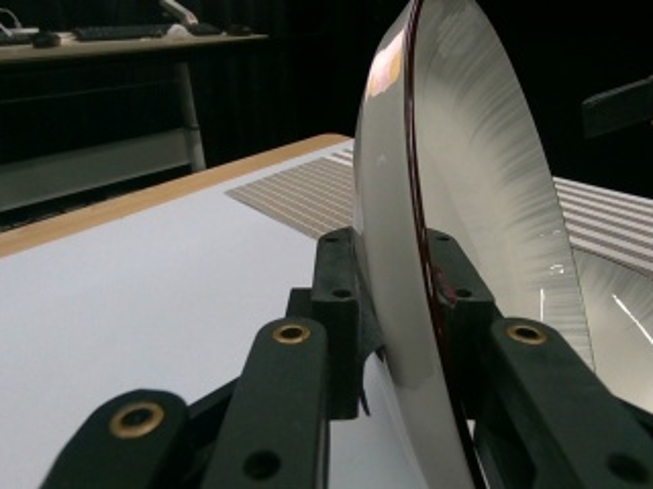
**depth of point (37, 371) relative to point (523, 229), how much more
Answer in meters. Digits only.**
0.057

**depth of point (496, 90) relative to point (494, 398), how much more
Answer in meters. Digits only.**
0.121

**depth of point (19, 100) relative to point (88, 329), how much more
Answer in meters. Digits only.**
1.129

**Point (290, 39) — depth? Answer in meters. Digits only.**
1.428

